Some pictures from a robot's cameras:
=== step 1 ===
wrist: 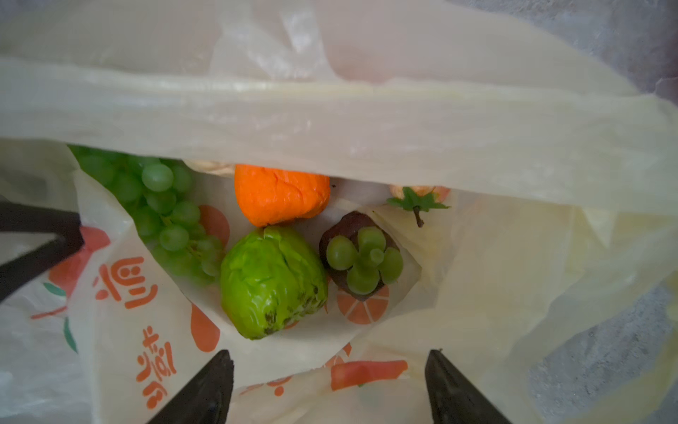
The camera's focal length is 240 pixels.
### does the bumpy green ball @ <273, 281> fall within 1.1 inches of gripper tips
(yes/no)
No

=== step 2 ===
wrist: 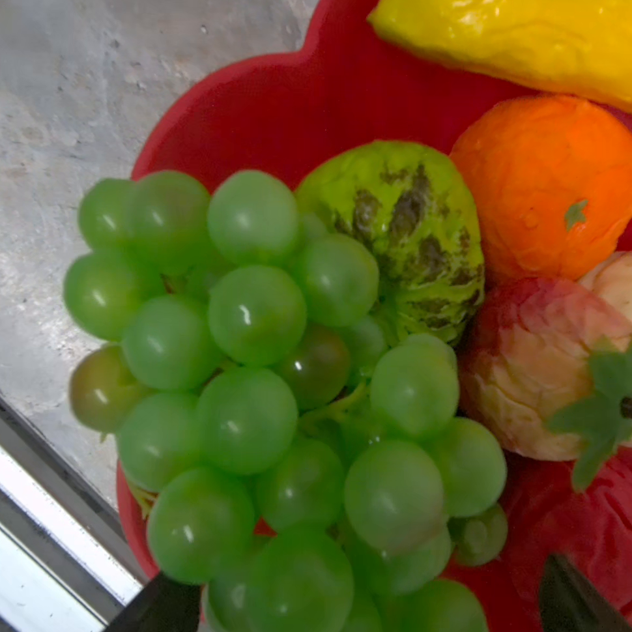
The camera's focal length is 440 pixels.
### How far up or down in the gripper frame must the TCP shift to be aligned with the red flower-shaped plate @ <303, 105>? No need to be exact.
3 inches up

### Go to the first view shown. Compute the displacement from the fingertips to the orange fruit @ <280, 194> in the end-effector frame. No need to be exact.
1 inch to the left, then 1 inch up, then 3 inches forward

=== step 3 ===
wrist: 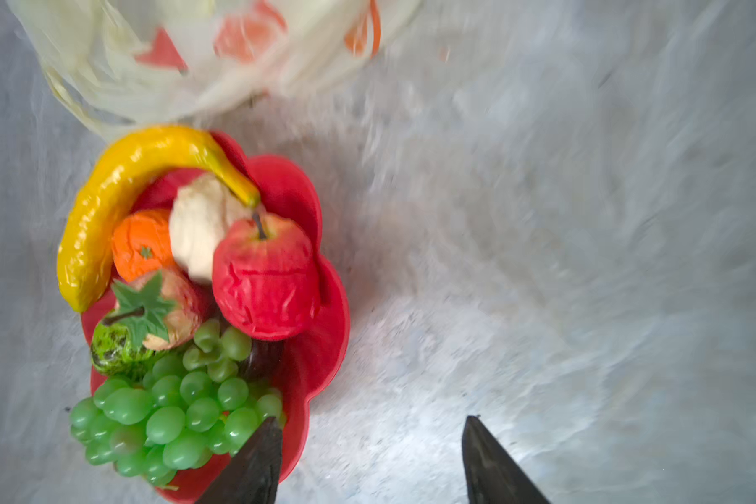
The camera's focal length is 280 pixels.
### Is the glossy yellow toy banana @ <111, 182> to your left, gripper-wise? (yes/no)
Yes

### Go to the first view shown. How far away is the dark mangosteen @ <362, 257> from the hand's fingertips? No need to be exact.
3 inches

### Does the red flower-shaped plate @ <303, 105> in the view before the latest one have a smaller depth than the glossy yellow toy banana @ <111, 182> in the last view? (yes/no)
Yes

